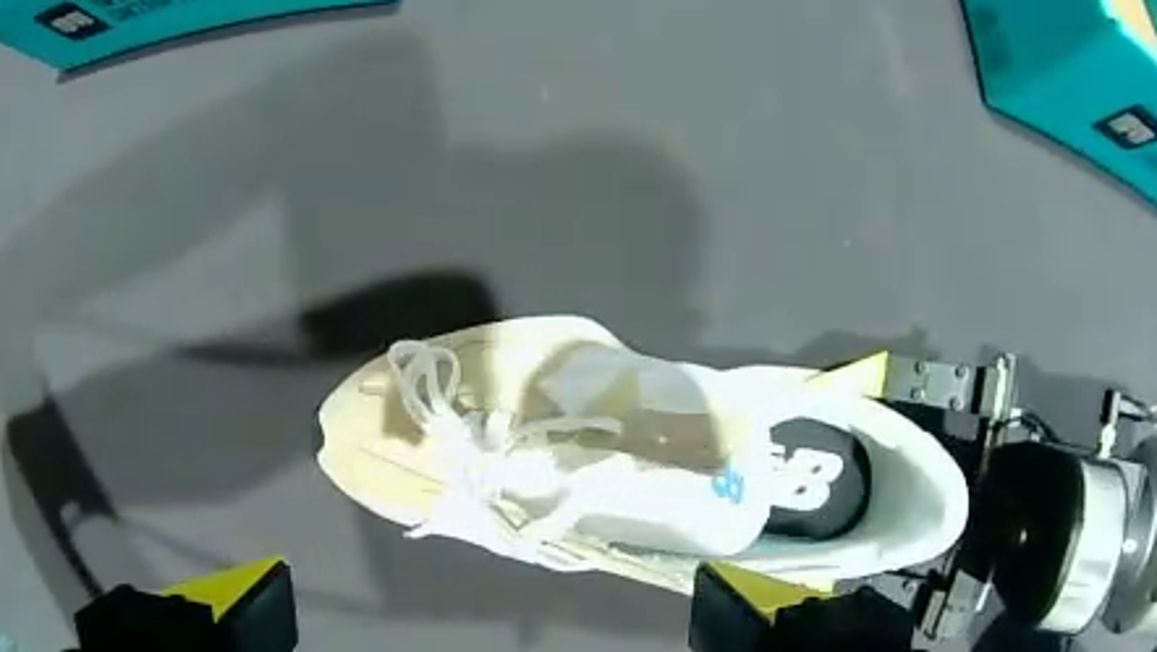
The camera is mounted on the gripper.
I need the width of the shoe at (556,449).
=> 3.3 inches
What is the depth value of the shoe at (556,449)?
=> 7.8 inches
